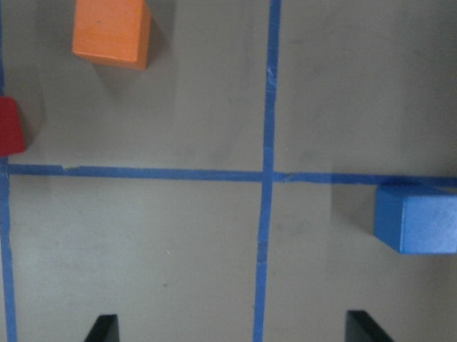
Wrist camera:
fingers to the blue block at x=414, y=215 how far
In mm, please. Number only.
219
